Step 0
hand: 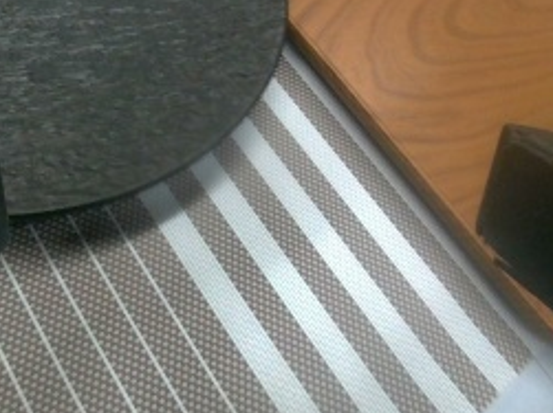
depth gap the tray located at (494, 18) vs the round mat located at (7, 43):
82 mm.
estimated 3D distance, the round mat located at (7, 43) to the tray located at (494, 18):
228 mm.
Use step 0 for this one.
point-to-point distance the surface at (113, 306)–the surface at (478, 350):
129 mm.
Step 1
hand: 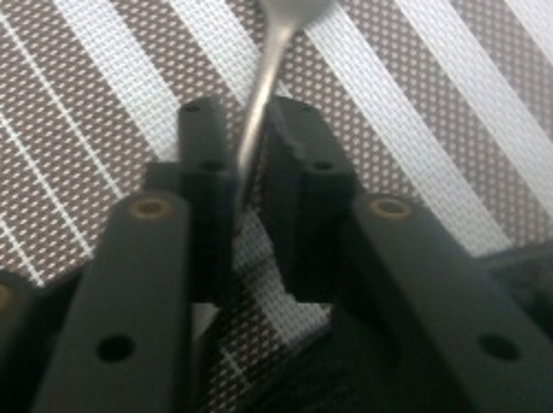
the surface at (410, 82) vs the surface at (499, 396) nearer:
The surface at (499, 396).
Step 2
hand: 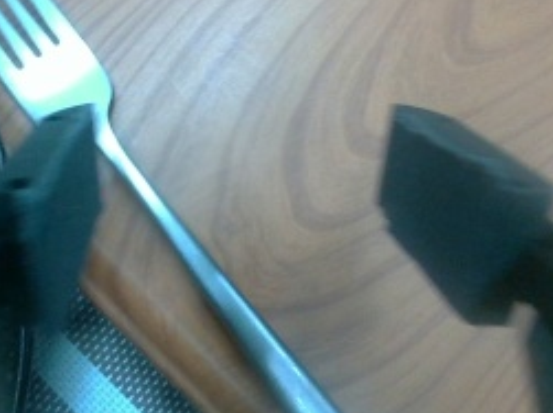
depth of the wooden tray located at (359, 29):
145 mm.
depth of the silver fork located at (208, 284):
125 mm.
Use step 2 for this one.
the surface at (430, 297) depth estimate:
142 mm.
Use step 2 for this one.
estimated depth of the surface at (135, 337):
122 mm.
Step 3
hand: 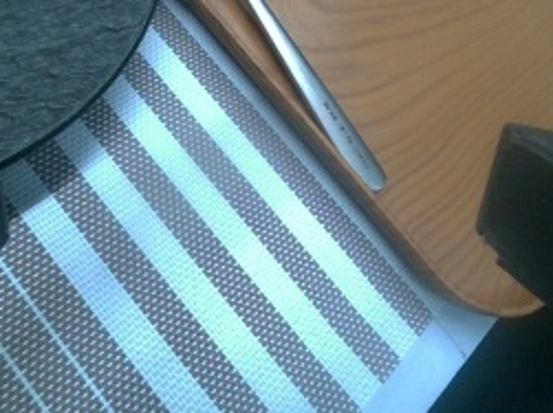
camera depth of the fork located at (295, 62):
183 mm.
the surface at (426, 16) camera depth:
224 mm.
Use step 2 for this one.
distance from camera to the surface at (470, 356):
144 mm.
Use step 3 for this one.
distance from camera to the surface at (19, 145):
119 mm.
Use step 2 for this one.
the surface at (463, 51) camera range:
154 mm.
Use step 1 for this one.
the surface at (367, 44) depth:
115 mm.
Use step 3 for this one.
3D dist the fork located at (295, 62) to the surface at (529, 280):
122 mm.
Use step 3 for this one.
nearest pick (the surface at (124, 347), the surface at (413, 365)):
The surface at (124, 347).
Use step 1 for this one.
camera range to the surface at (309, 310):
110 mm.
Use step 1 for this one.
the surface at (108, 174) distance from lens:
105 mm.
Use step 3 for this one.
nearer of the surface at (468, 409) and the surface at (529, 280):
The surface at (529, 280).
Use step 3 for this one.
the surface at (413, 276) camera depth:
181 mm.
